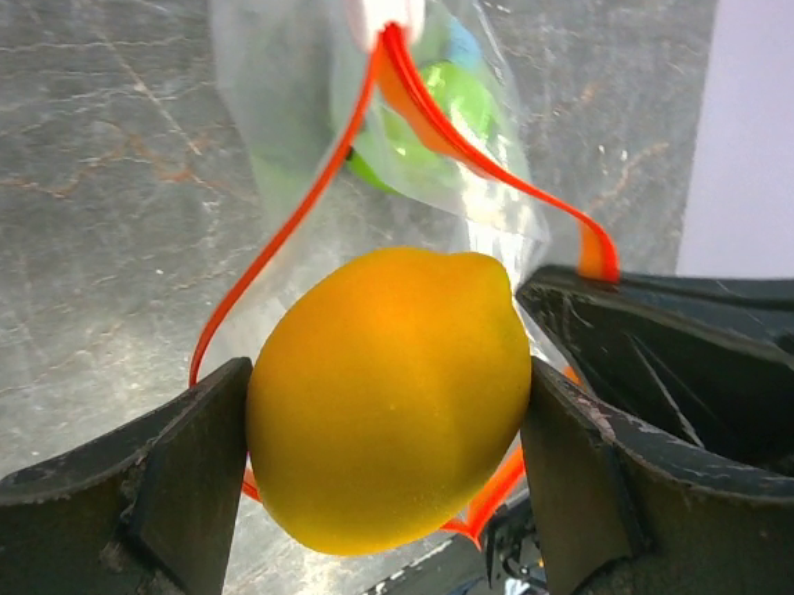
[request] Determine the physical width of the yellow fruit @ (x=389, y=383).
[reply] 6.8 cm
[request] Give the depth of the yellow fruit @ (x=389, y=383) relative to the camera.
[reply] 11.1 cm
